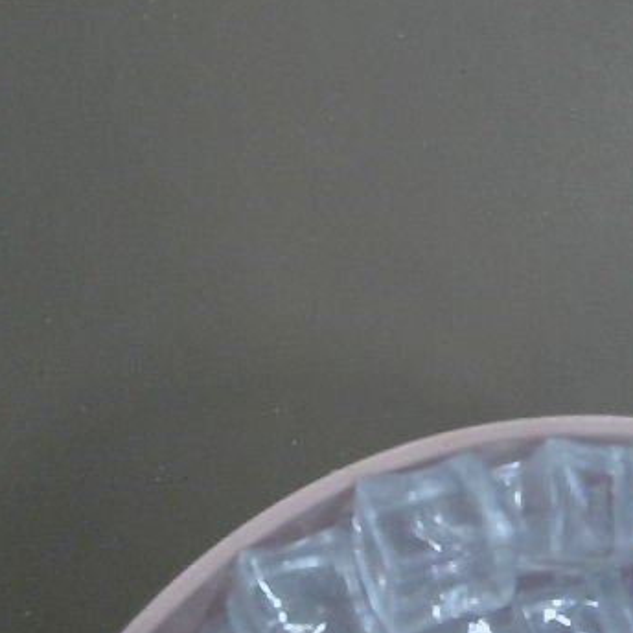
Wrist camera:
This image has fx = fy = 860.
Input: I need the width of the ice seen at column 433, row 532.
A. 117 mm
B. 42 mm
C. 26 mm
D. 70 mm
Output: C
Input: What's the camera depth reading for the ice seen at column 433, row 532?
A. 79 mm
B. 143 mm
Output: B
